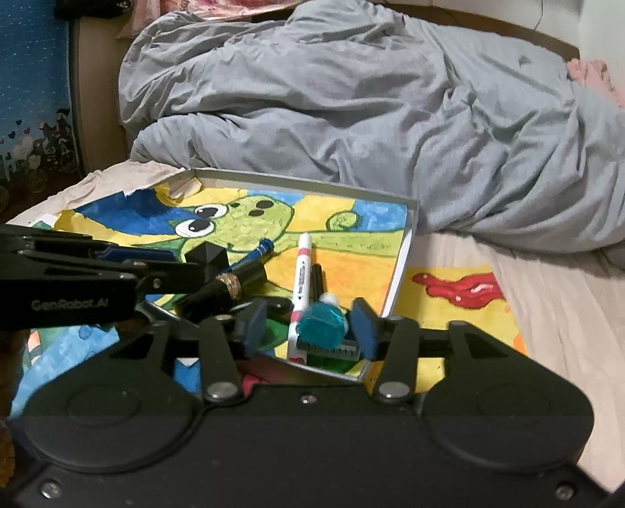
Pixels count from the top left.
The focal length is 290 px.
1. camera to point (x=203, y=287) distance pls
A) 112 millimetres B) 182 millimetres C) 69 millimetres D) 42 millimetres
B)
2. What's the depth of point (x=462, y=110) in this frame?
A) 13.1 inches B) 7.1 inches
A)
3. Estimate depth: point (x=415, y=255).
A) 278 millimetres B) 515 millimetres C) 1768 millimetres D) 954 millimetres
A)
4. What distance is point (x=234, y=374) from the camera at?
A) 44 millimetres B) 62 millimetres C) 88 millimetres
B)
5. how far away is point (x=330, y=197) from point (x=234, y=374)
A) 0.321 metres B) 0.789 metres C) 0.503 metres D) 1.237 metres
A)
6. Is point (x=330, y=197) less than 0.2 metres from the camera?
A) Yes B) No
B)
